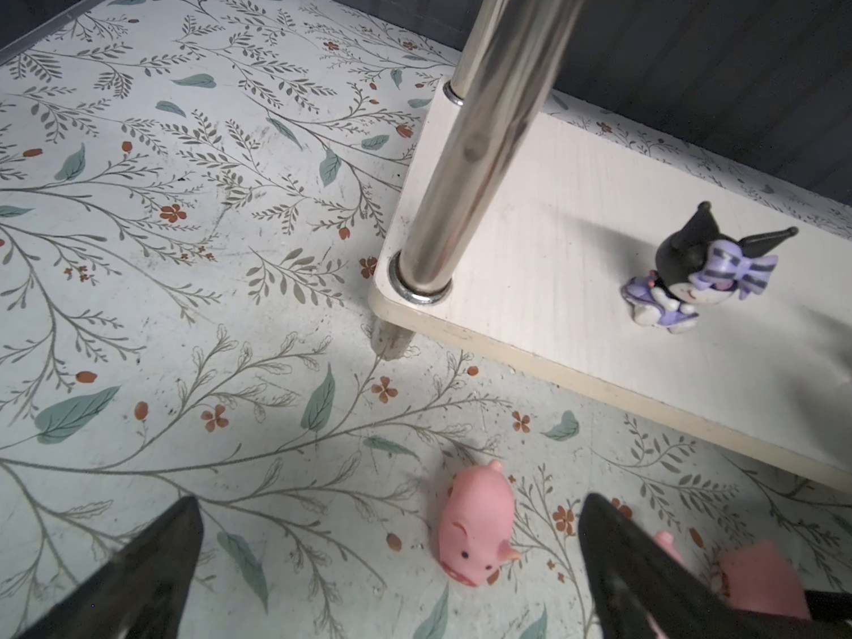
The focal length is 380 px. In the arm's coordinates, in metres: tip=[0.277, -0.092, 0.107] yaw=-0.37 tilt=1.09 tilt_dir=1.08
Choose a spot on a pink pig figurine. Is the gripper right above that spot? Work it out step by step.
Pink pig figurine: at (478, 515)
Where the gripper would land: (337, 549)
Offset right in the image ≈ 0.058 m
Offset up in the image ≈ 0.011 m
Image right, in the arm's axes = (cos(yaw), sin(yaw)) = (cos(-0.37), sin(-0.37)) = (0.932, -0.362)
Image up, in the arm's axes = (-sin(yaw), cos(yaw)) = (0.362, 0.932)
Move = offset right × image right + offset up × image up = 0.058 × (0.932, -0.362) + 0.011 × (0.362, 0.932) = (0.058, -0.011) m
Goal = tip + move = (0.277, -0.092) + (0.058, -0.011) = (0.335, -0.103) m
Length of the move = √(0.058² + (-0.011)²) = 0.059 m
Lined up (within 0.02 m)? 0.059 ≥ 0.02, so no
